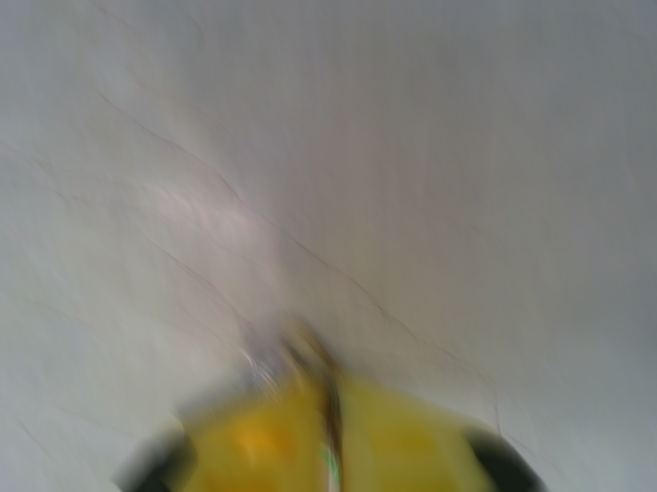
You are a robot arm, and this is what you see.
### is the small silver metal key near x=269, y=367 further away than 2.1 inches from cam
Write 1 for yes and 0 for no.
1

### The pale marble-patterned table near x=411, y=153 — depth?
roughly 2.9 inches

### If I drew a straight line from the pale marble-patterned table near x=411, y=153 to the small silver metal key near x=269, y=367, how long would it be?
roughly 2.4 inches

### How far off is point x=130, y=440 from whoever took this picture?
roughly 4.8 inches

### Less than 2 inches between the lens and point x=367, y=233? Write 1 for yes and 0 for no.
0

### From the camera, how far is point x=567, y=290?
roughly 3.2 inches

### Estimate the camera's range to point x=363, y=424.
roughly 2.7 inches

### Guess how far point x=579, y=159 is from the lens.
roughly 2.8 inches

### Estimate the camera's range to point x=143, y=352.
roughly 4.1 inches

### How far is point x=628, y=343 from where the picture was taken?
roughly 3.4 inches

